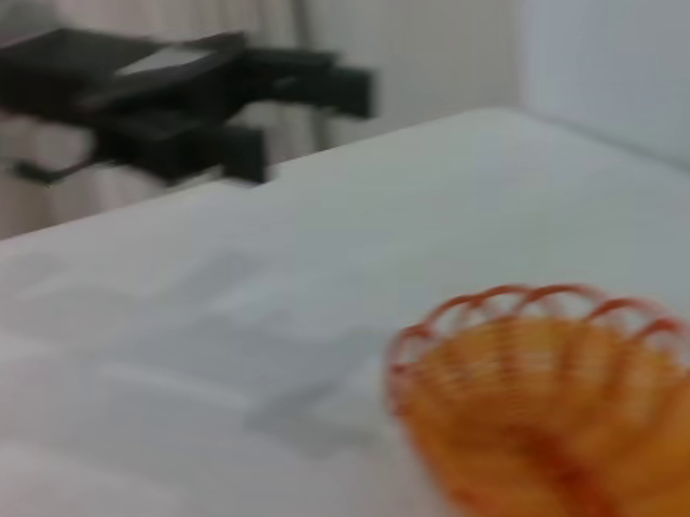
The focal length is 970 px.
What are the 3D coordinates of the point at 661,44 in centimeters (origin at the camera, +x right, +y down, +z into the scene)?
(20.6, -14.0, 63.3)

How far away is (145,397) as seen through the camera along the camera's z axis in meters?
0.487

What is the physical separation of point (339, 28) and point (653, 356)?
1480mm

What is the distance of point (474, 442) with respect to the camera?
38.9 centimetres

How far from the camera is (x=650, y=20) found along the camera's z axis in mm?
637

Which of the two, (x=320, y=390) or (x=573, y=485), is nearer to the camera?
(x=573, y=485)

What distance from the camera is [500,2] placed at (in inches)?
48.15

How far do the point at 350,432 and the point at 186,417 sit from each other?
84 millimetres

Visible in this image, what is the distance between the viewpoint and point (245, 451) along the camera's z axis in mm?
427

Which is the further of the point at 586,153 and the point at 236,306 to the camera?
the point at 586,153

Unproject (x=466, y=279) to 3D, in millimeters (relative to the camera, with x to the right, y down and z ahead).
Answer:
(68, 12, 543)

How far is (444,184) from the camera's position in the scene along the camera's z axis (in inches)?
26.99

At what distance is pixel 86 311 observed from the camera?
1.946 feet

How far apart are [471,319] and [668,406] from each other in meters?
0.093

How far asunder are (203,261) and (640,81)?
31.9cm

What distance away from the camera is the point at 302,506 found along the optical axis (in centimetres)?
38.7

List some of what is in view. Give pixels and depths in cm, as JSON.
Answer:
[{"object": "empty basket", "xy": [598, 466], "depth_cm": 37.3}]

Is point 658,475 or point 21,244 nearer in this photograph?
point 658,475
